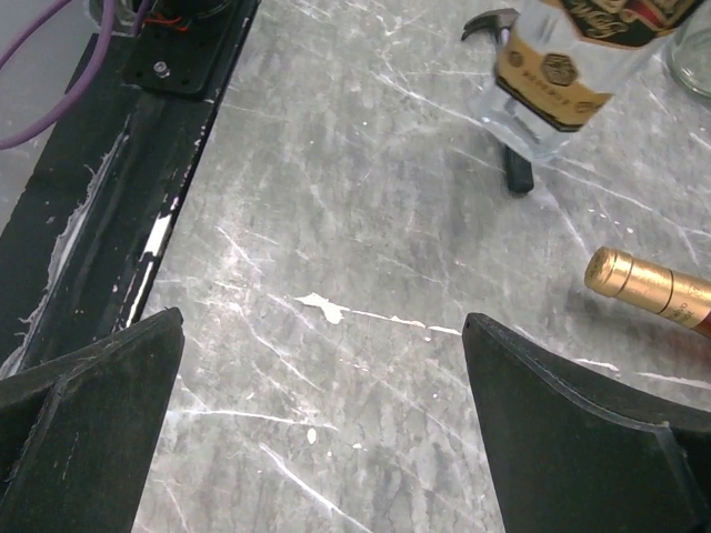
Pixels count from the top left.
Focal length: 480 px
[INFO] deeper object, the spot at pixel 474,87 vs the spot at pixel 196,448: the spot at pixel 474,87
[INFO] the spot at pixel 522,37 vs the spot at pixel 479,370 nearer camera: the spot at pixel 479,370
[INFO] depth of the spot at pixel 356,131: 38cm
